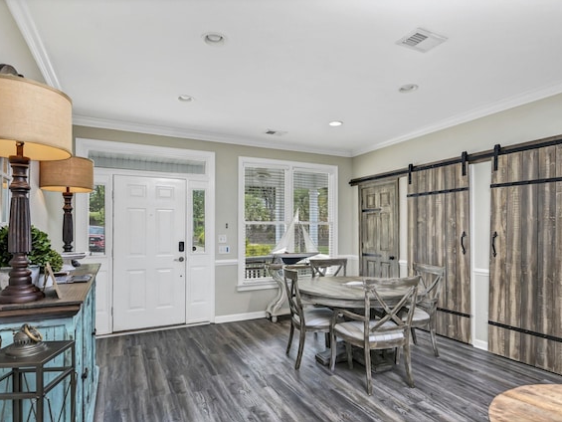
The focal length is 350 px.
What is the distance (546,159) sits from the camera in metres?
3.25

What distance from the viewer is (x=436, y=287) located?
12.3ft

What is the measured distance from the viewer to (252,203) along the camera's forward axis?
5.31 m

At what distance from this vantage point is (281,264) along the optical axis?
17.1ft

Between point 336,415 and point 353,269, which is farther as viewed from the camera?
point 353,269

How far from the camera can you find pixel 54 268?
1867 millimetres

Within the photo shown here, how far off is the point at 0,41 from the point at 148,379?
9.01 ft

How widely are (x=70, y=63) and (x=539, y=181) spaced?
14.1ft

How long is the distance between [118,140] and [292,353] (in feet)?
10.9

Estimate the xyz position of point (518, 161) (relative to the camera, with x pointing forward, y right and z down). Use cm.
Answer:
(348, 239, -50)

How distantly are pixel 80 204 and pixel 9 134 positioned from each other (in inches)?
126

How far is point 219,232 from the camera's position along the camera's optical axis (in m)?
4.96

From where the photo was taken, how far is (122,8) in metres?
2.09

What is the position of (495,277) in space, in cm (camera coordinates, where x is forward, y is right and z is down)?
(365, 227, 70)

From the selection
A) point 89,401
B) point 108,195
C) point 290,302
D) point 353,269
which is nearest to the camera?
point 89,401

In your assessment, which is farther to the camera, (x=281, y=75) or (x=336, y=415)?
(x=281, y=75)

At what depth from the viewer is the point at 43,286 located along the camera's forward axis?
1839 mm

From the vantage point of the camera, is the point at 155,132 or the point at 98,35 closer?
the point at 98,35

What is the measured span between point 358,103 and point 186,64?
6.04 feet

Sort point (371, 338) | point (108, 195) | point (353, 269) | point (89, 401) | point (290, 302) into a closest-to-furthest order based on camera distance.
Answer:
point (89, 401), point (371, 338), point (290, 302), point (108, 195), point (353, 269)

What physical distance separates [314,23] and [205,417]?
2820 millimetres

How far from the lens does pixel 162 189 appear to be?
15.3 feet

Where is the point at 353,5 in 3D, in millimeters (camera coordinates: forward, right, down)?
(2037, 428, -1210)
